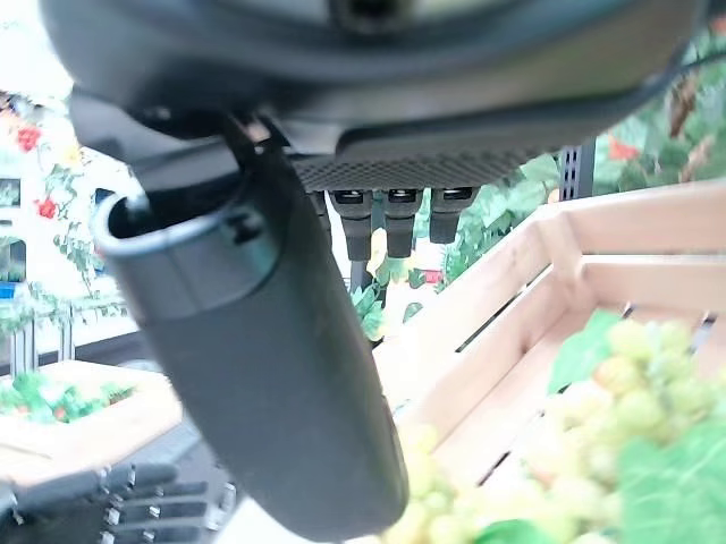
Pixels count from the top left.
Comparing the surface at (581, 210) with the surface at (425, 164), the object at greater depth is the surface at (581, 210).
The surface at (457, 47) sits four centimetres from the camera.
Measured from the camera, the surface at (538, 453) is sixteen centimetres away.
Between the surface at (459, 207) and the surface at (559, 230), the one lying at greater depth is the surface at (559, 230).
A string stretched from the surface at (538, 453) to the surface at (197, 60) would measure nineteen centimetres.
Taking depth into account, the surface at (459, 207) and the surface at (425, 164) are six centimetres apart.
